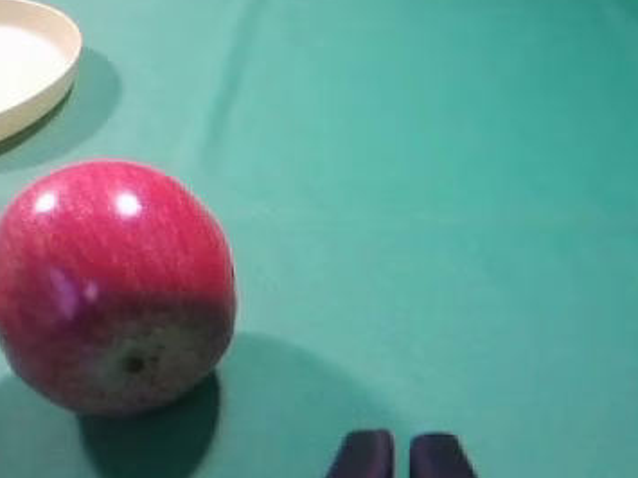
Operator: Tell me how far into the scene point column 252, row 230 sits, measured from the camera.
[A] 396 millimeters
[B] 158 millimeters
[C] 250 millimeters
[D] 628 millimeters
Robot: A
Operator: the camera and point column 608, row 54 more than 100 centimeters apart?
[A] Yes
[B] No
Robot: B
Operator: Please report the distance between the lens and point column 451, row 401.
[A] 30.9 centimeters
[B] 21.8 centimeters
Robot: A
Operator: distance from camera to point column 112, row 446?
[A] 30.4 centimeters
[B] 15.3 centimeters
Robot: A
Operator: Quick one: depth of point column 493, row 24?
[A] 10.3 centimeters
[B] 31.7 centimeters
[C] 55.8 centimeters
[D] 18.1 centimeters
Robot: C
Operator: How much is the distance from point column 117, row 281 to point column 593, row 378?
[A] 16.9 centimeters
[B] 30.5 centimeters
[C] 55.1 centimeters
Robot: A
